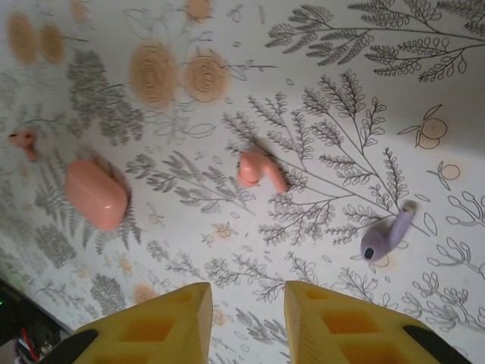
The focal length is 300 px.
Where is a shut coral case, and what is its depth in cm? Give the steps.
Pixel: (96, 193)
Edge pixels: (67, 167), (123, 218)
Size in the image = sqrt((123 - 67)**2 + (218 - 167)**2) = 76 px
Actual size ~ 5.9 cm
Distance from the camera = focal length * actual size / size in the image = 300 * 5.9 / 76 = 23.3 cm
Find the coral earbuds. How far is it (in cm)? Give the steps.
Pixel: (258, 171)
Edge pixels: (239, 167), (282, 174)
Size in the image = sqrt((282 - 239)**2 + (174 - 167)**2) = 44 px
Actual size ~ 2.4 cm
Distance from the camera = focal length * actual size / size in the image = 300 * 2.4 / 44 = 16.4 cm
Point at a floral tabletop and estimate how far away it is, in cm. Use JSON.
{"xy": [424, 68], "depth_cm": 12.2}
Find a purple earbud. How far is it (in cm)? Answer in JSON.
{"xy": [386, 234], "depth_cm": 14.6}
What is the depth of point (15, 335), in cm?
40.3
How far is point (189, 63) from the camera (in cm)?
17.5
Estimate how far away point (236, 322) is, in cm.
21.8
